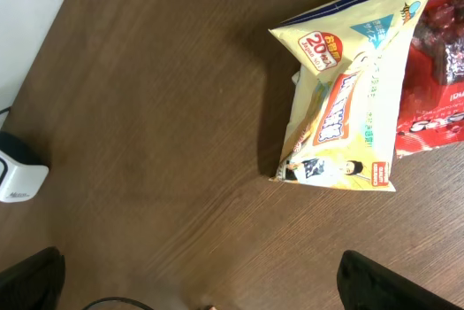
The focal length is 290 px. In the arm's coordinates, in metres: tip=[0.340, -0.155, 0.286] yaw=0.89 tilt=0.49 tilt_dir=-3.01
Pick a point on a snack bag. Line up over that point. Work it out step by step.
Snack bag: at (346, 39)
Going straight down, the gripper lands at: (280, 168)
Offset right in the picture ≈ 0.058 m
Offset up in the picture ≈ 0.121 m
Picture right, in the arm's axes = (cos(yaw), sin(yaw)) = (cos(0.89), sin(0.89)) = (0.629, 0.777)
Picture up, in the arm's axes = (-sin(yaw), cos(yaw)) = (-0.777, 0.629)
Move = offset right × picture right + offset up × picture up = 0.058 × (0.629, 0.777) + 0.121 × (-0.777, 0.629) = (-0.058, 0.121) m
Goal = tip + move = (0.340, -0.155) + (-0.058, 0.121) = (0.282, -0.034) m
Distance to move = √((-0.058)² + 0.121²) = 0.134 m
Already lined up (within 0.02 m)? 0.134 ≥ 0.02, so no
